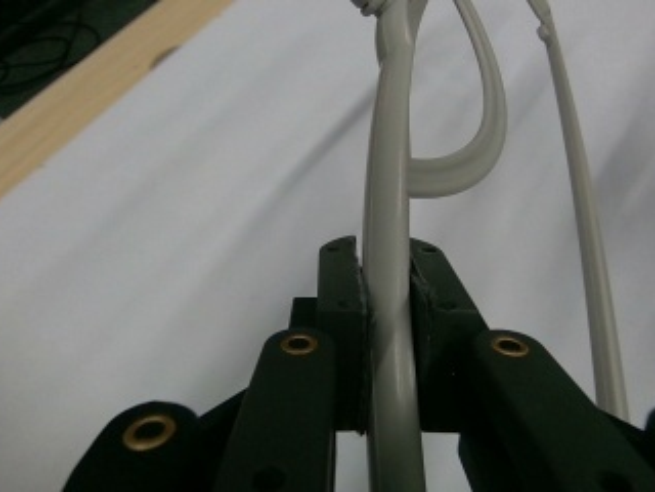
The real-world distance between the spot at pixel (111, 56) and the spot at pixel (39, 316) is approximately 10.6 inches.
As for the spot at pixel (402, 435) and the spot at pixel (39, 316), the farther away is the spot at pixel (39, 316).
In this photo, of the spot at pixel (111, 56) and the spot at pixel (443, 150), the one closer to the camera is the spot at pixel (443, 150).
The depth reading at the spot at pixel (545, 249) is 10.4 inches.
